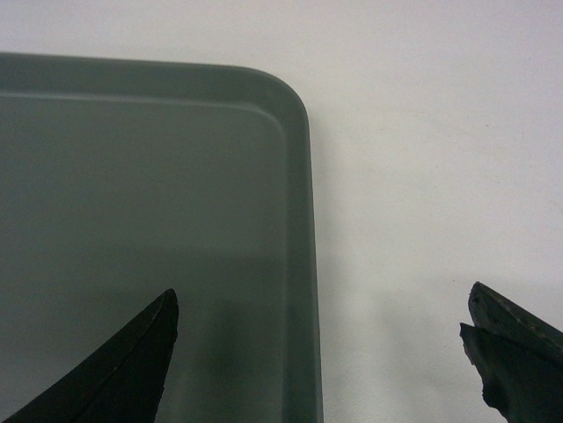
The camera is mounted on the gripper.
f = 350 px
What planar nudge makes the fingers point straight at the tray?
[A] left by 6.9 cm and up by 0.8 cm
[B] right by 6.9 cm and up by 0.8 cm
A
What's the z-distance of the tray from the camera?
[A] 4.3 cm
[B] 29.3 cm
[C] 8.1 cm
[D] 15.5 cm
D
